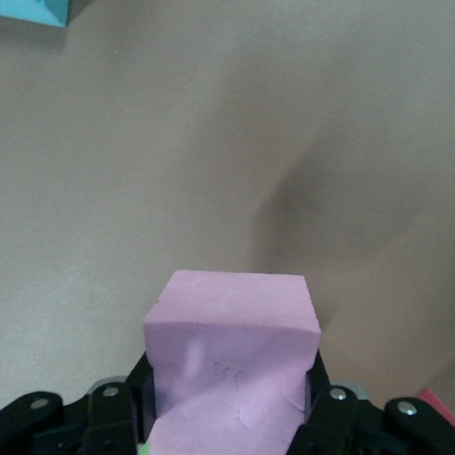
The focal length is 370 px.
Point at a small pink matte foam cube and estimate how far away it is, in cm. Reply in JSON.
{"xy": [231, 338], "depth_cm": 12.7}
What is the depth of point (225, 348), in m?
0.127
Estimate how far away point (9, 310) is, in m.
0.264
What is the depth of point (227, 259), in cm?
26.9
